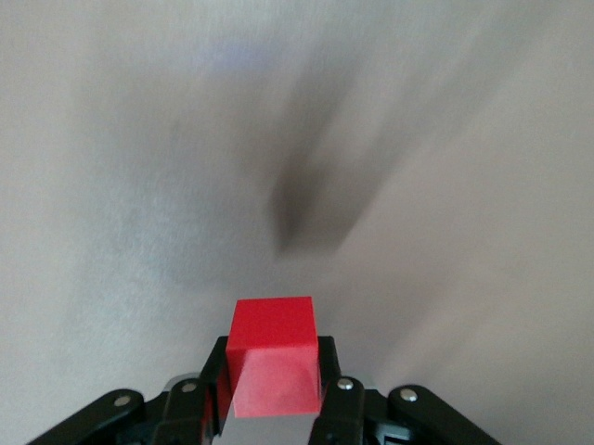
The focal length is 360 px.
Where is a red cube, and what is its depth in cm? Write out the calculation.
Pixel: (273, 336)
Opposite edges: (269, 299), (276, 414)
Size in pixels = sqrt((276 - 269)^2 + (414 - 299)^2) = 115 px
Actual size ≈ 4.7 cm
Distance from the camera = focal length * actual size / size in pixels = 360 * 4.7 / 115 = 14.7 cm
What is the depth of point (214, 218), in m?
0.194
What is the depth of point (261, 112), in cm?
17.1
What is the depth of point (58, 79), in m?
0.155
